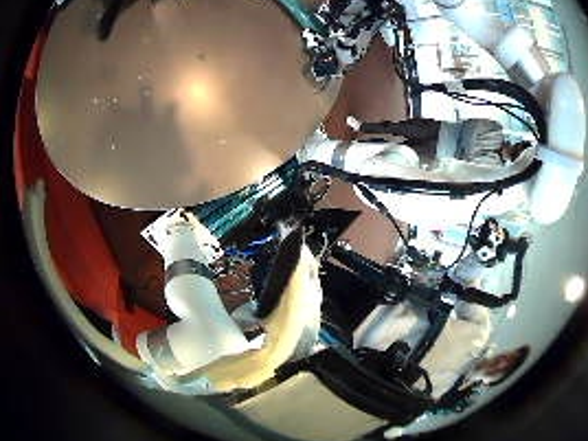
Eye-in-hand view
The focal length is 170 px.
the surface at (238,130) depth (from camera)	11.2 inches.
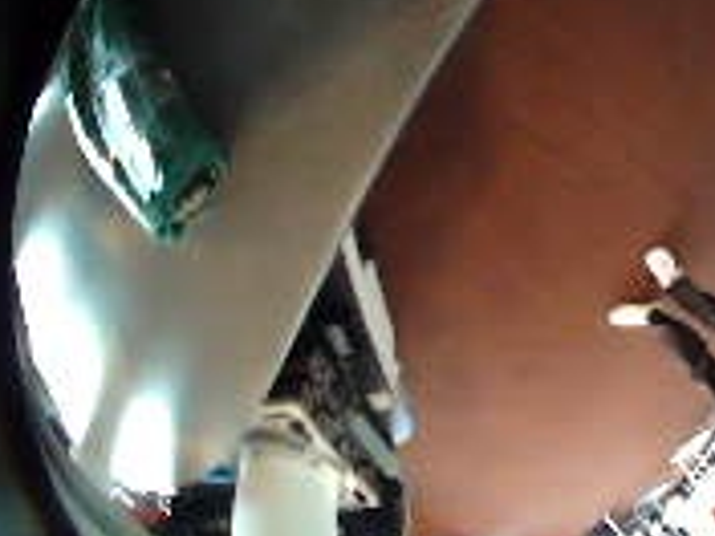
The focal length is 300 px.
the surface at (505,452) depth (from camera)	55.9 inches.
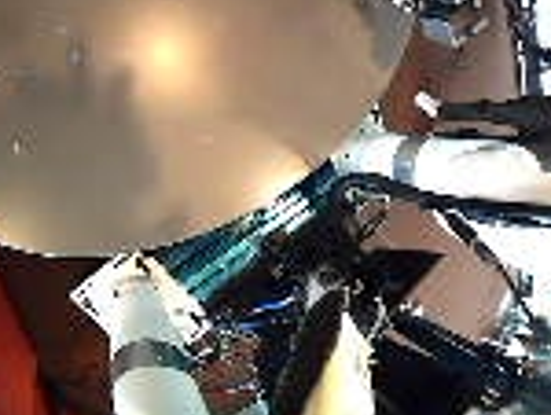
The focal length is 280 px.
the surface at (347,45) depth (from camera)	13.6 inches.
